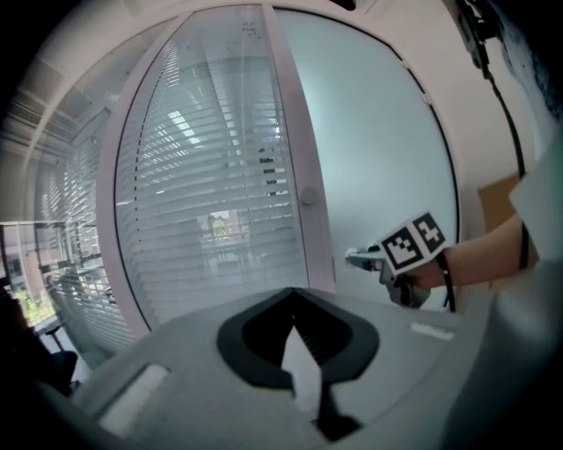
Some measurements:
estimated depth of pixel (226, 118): 194 millimetres
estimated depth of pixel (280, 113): 211 millimetres
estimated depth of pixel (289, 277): 228 millimetres
